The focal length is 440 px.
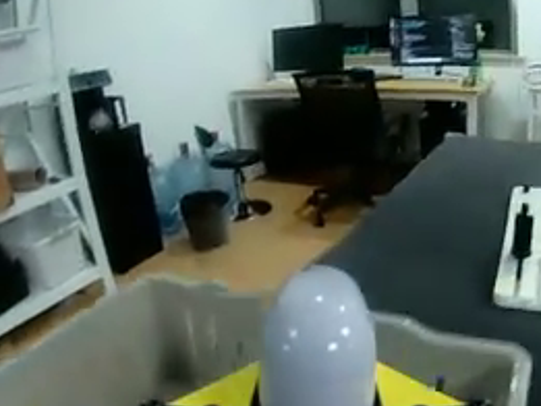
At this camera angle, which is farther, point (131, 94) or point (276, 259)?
point (131, 94)

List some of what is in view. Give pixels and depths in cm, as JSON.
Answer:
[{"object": "case", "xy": [316, 363], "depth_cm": 8.2}]

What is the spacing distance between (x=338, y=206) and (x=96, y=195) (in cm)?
142.4

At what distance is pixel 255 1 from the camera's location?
3090 mm

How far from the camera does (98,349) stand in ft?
0.824

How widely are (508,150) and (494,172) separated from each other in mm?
184

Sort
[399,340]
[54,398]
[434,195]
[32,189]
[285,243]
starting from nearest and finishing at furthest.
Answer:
[399,340]
[54,398]
[434,195]
[32,189]
[285,243]

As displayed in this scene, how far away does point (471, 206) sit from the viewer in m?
0.526

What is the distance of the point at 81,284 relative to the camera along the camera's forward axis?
1810 mm

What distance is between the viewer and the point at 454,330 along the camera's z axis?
0.987 feet

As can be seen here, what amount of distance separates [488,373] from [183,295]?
0.607ft

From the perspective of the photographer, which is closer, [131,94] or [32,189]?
[32,189]

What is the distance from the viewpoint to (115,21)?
220.3cm

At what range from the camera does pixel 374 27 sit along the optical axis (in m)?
3.210

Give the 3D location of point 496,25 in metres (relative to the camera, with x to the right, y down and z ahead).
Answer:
(1.604, -1.294, 2.659)

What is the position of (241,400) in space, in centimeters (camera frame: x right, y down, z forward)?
(-0.7, 4.5, 9.2)

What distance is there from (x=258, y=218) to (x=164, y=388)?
2355 millimetres

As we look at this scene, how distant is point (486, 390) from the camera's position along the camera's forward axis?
0.174 metres
